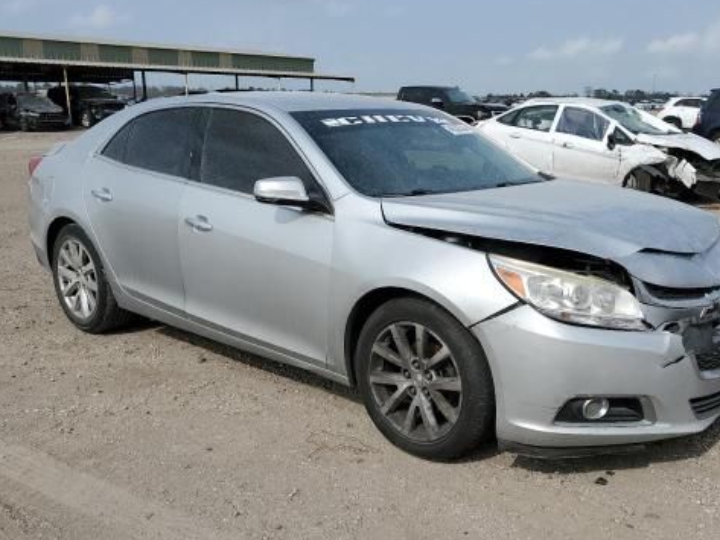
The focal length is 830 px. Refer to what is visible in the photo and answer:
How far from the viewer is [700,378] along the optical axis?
3362mm

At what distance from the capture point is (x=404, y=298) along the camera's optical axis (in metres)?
3.64

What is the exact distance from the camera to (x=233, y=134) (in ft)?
15.2

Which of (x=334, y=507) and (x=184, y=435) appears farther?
(x=184, y=435)

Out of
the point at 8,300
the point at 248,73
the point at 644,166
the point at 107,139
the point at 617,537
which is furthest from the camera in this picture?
the point at 248,73

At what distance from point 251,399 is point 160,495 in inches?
42.1

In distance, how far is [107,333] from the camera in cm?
565

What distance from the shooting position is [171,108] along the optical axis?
16.7 feet

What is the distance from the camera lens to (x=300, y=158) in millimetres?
4200

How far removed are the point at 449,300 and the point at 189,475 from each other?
4.50 ft

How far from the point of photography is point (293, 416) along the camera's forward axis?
4251 millimetres

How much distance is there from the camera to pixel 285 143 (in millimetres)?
4318

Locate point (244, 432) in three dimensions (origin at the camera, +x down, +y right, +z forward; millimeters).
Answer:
(796, -563, 4075)

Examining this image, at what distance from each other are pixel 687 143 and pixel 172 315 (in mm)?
9799

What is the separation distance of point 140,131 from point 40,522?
2.69 meters

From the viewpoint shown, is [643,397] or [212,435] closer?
[643,397]

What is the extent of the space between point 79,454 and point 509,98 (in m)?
43.3

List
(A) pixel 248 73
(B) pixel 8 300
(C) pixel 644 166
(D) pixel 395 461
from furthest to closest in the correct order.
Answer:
(A) pixel 248 73 → (C) pixel 644 166 → (B) pixel 8 300 → (D) pixel 395 461

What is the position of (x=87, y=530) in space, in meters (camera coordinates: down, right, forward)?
(1.00, -1.04, 3.21)

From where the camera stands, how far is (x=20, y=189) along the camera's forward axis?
13.8 meters

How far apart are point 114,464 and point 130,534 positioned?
2.11ft

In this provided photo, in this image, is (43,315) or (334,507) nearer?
(334,507)

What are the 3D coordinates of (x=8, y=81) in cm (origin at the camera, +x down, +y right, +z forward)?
(-1062, -1978, 4850)
